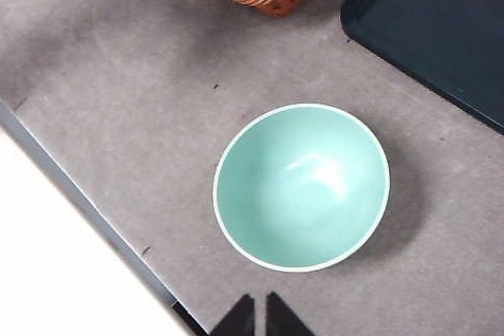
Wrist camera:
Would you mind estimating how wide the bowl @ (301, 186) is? roughly 12.7 centimetres
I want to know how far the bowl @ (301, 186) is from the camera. Around 37.7 centimetres.
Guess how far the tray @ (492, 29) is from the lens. Roughly 37.1 centimetres.
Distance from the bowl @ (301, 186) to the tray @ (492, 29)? Close to 19.2 centimetres.
